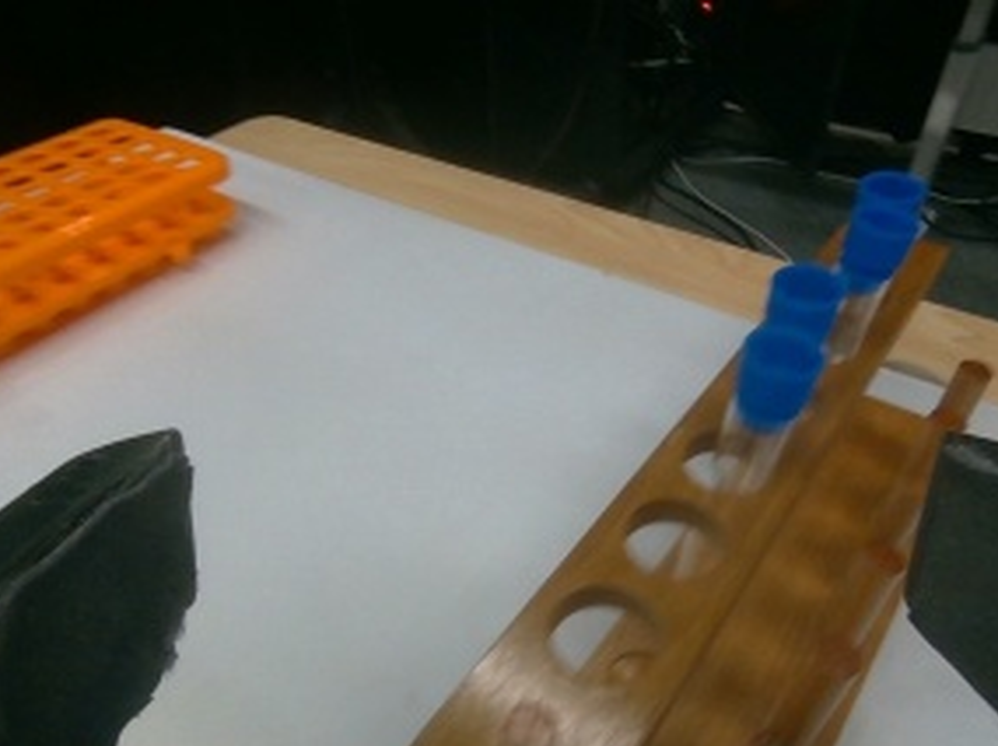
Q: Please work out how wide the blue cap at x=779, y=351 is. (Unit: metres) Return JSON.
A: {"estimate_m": 0.014}
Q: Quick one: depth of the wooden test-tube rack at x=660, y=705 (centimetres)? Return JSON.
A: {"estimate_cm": 14.3}
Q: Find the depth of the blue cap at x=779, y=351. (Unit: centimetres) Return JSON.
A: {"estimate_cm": 15.9}
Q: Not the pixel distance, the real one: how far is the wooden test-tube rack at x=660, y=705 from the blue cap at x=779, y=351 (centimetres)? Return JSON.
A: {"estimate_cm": 7.5}
